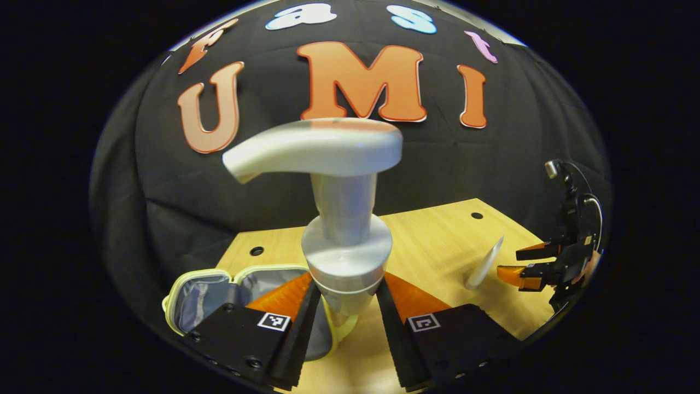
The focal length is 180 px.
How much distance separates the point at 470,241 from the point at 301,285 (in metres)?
0.565

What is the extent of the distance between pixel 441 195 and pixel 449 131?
0.980 feet

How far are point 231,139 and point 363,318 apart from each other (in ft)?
2.023

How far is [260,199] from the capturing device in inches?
21.61

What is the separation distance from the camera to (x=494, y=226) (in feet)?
1.635

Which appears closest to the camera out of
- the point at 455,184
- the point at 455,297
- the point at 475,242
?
the point at 455,297

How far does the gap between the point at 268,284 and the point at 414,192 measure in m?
0.597

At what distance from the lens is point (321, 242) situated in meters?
0.093

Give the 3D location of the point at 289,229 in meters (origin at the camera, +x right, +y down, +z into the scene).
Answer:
(-0.230, 0.132, 0.640)

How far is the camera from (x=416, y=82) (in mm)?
400

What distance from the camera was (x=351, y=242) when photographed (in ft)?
0.287

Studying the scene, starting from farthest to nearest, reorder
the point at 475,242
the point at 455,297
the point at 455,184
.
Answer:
the point at 455,184 > the point at 475,242 > the point at 455,297

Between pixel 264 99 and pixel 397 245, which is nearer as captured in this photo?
pixel 264 99

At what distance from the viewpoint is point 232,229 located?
0.587 m

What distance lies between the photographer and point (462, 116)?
0.485m

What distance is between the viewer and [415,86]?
0.408 metres

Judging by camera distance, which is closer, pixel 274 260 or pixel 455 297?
pixel 455 297

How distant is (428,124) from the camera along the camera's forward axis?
0.487 meters

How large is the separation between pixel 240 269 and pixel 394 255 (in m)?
0.486

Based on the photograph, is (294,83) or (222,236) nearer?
(294,83)

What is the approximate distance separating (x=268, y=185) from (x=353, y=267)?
523mm

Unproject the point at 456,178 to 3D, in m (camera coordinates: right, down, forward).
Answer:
(0.457, -0.100, 0.636)

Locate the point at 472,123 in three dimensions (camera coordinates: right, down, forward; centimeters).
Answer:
(49.5, -34.3, 50.8)
